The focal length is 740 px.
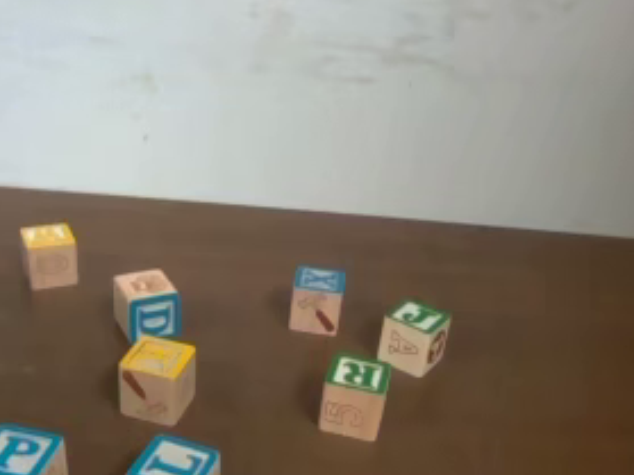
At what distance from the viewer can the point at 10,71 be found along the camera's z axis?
23.09 inches

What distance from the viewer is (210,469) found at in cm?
29.7

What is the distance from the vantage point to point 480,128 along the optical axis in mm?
631

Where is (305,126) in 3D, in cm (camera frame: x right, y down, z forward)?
(-1.0, -9.1, 62.0)

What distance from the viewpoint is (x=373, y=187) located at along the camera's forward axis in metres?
0.647

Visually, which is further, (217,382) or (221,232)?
(221,232)

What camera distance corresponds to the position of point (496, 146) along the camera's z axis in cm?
63.9

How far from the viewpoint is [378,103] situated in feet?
2.023

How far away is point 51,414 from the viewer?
14.39 inches

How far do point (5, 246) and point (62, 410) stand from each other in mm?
200

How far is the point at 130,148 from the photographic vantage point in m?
0.618

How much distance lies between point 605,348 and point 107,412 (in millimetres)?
322

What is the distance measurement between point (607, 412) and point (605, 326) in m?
0.110

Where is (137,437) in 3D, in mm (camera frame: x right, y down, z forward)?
(-89, 99, 356)

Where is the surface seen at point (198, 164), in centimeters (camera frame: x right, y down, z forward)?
(-10.0, -6.0, 62.7)

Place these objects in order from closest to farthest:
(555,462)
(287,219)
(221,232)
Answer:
(555,462), (221,232), (287,219)

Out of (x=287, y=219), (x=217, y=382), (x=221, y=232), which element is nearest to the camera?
(x=217, y=382)

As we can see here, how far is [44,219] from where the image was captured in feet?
1.884

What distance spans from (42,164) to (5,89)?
0.214ft

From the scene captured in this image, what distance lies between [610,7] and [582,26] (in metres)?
0.024

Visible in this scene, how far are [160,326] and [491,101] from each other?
346mm

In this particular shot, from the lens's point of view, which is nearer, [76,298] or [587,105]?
[76,298]
